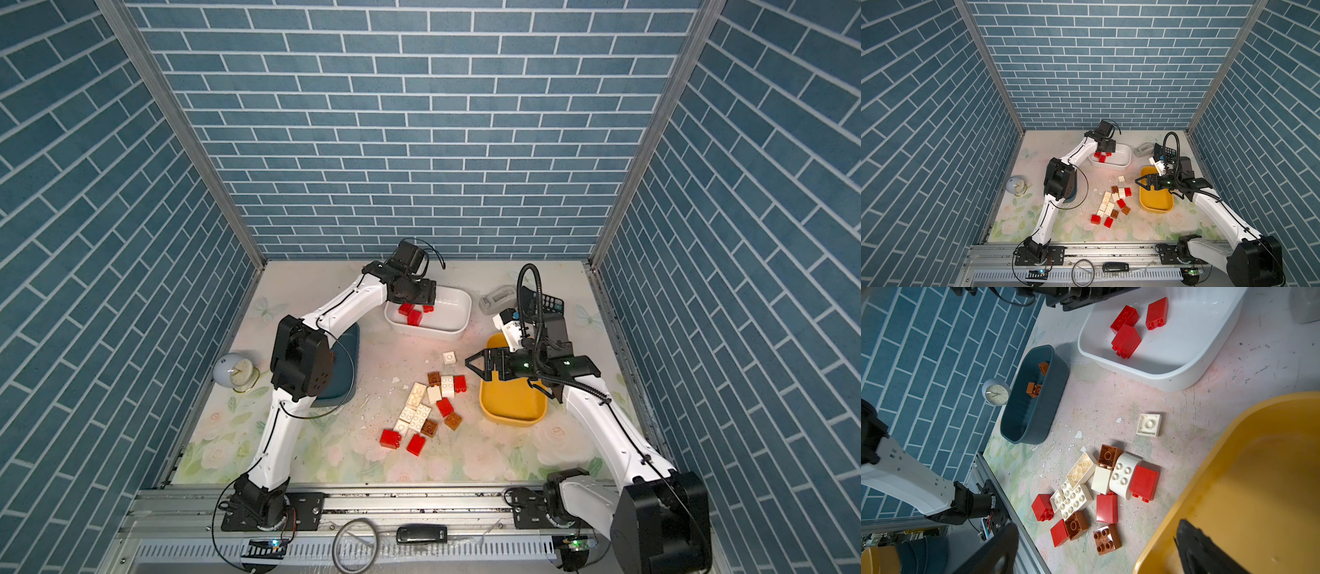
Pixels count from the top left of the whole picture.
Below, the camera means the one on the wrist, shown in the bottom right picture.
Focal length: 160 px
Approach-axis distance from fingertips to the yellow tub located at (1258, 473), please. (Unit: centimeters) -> 7.4
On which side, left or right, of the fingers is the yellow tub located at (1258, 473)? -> right
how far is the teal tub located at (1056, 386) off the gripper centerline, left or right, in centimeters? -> 8.7 to the left
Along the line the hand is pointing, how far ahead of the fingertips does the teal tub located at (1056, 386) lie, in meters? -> 0.350
